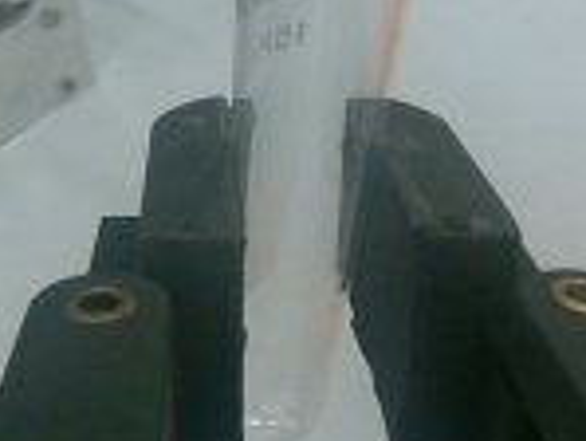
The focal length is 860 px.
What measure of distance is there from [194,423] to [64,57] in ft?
0.893

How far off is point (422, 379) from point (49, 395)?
35 millimetres

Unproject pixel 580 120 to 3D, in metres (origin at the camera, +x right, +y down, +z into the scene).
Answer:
(0.102, -0.036, 0.312)

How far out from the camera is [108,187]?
0.985 ft

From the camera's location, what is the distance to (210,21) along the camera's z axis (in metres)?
0.372

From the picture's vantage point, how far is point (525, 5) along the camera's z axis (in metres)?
0.367

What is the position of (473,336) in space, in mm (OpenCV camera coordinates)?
(16, 10, 79)

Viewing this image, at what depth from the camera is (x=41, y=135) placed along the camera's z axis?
1.059ft

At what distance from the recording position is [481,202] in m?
0.078

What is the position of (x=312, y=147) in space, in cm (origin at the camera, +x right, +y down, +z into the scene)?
(0.2, -0.6, 7.2)

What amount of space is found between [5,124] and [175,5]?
0.107 metres

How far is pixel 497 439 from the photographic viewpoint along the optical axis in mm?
79

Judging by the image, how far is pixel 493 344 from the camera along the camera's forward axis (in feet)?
0.261

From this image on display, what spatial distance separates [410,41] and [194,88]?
0.091m

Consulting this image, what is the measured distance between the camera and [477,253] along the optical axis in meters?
0.076

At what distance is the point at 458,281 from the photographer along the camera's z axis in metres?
0.077

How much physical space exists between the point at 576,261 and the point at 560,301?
0.654 feet
